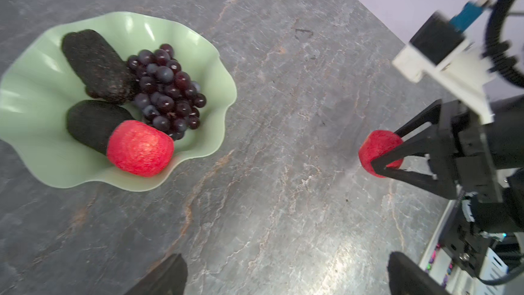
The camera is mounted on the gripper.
My fingers vs the fruit bowl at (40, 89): how far apart, left to right in millimeters? left: 261 mm
How far must you still advance to be level with the fruit bowl in millimeters? approx. 169 mm
To center the gripper's aim on the fruit bowl, which vertical direction in the camera picture? up
